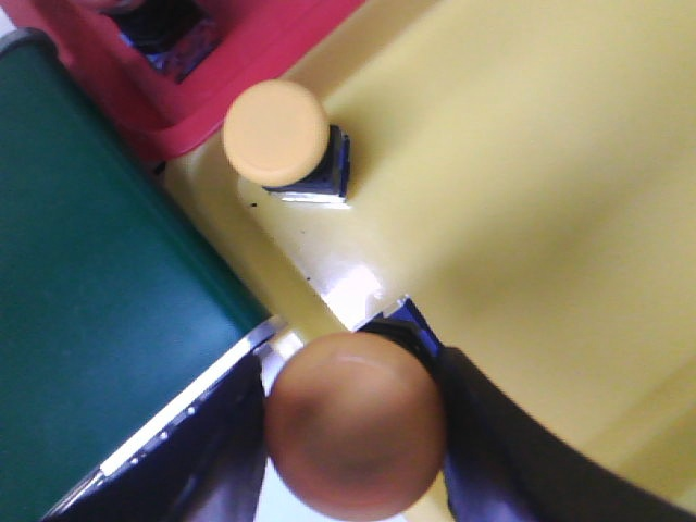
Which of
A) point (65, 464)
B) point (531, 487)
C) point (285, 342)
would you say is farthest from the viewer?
point (285, 342)

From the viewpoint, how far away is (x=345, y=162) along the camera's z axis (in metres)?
0.25

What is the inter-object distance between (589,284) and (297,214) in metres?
0.14

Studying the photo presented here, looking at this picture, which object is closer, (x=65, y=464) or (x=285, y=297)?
(x=65, y=464)

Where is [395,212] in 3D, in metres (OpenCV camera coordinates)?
(0.025, -0.017, 0.259)

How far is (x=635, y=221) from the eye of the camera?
0.24 m

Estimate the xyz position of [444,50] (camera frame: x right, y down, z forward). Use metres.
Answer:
(0.048, -0.096, 0.262)

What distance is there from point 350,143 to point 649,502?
22.0 cm

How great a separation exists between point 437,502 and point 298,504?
0.07 m

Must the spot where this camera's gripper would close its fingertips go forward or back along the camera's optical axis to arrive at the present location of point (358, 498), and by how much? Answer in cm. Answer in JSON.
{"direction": "back", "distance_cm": 1.9}

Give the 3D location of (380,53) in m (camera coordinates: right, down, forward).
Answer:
(0.017, -0.096, 0.265)

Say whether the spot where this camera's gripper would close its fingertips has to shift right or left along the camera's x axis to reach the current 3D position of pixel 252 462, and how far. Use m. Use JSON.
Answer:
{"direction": "left", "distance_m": 0.019}

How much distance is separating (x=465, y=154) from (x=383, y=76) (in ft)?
0.18

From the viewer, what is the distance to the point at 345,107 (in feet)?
0.87

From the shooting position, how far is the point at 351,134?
264 millimetres

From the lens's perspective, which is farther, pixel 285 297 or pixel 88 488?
pixel 285 297

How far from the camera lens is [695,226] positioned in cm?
24.1

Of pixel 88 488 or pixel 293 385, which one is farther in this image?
pixel 88 488

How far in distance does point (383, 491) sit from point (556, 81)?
0.22m

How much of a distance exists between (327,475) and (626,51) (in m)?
0.24

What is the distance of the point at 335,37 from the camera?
243mm

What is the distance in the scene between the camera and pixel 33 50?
216 mm

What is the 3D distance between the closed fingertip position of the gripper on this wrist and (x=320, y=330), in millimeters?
130

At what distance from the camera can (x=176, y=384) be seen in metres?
0.19

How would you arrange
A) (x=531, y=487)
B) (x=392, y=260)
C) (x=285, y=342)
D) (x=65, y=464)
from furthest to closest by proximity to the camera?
(x=392, y=260) > (x=285, y=342) > (x=65, y=464) > (x=531, y=487)

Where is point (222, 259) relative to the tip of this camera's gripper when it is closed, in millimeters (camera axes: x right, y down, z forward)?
(-51, -28, 92)

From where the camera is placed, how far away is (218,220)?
245 mm
